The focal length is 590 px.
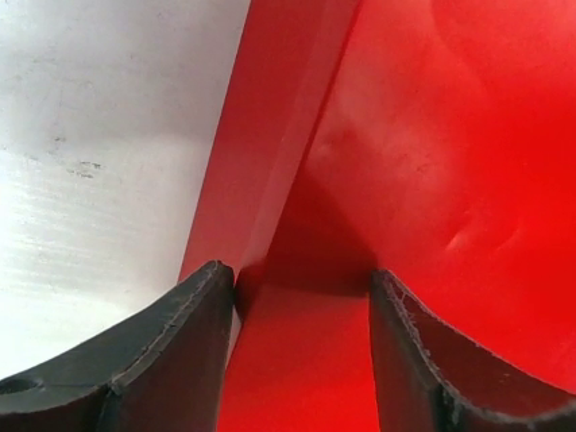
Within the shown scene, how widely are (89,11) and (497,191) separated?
0.372 feet

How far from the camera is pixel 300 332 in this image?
15.1 centimetres

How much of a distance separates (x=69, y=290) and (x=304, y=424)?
0.093 m

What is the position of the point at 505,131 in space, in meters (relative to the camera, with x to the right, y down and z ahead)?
(0.050, -0.019, 0.130)

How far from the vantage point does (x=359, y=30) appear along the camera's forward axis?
4.27 inches

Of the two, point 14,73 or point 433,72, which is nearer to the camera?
point 433,72

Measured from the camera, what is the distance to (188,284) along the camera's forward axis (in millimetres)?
127

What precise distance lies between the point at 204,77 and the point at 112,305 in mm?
93

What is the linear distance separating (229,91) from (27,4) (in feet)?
0.186

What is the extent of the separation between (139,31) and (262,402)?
10.8 centimetres

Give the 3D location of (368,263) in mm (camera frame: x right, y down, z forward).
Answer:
(20, 12, 143)

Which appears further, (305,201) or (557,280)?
(557,280)

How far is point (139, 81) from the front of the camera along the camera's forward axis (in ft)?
0.552

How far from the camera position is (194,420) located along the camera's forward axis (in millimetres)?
108

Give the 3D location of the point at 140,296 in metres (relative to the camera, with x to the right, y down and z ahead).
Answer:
(-0.054, 0.030, 0.218)

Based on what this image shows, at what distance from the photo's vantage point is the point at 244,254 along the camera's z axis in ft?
0.476

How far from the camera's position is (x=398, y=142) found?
4.92 inches

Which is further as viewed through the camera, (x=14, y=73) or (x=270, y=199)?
(x=14, y=73)

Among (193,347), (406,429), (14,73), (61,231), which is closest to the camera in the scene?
(406,429)

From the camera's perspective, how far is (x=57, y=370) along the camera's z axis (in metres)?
0.082

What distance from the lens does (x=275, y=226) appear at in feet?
0.426

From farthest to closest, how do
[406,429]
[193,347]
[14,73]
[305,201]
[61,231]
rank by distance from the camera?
[61,231] → [14,73] → [305,201] → [193,347] → [406,429]
